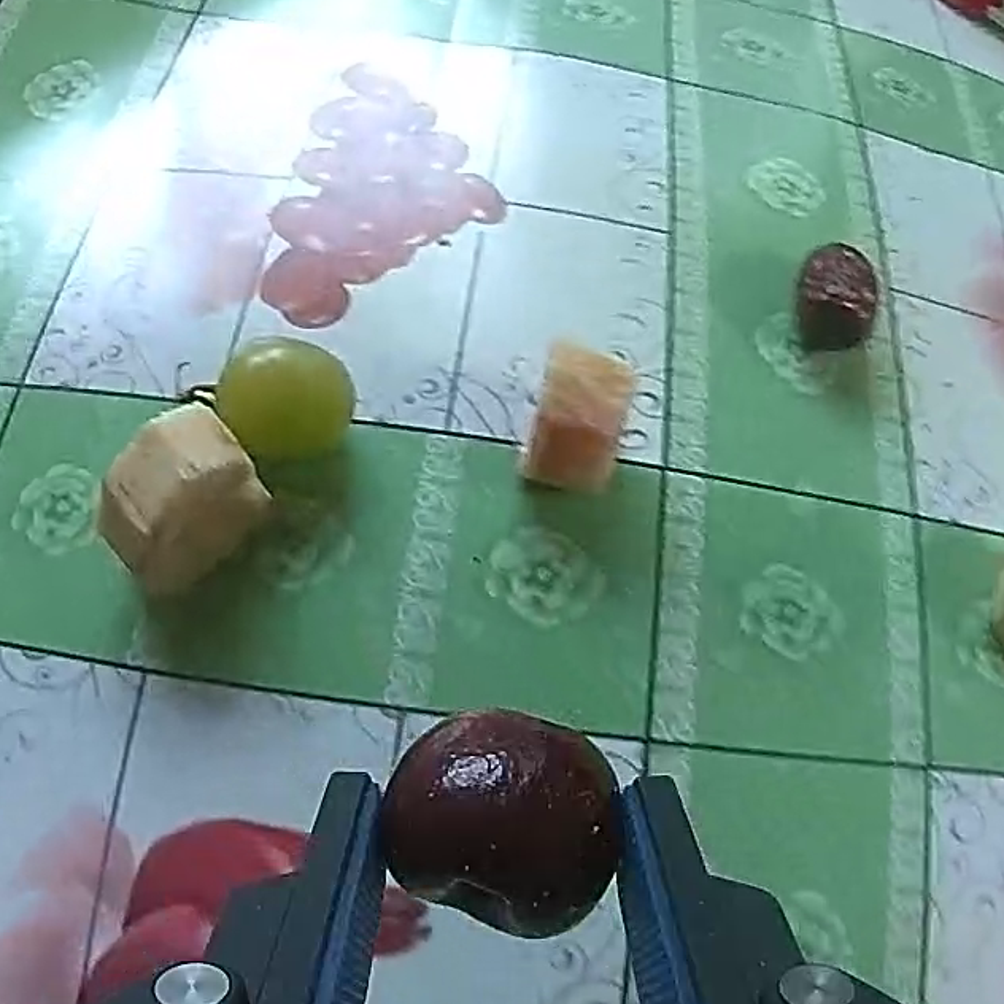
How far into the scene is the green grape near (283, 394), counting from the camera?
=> 7.1 in.
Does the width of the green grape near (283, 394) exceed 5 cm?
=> Nope.
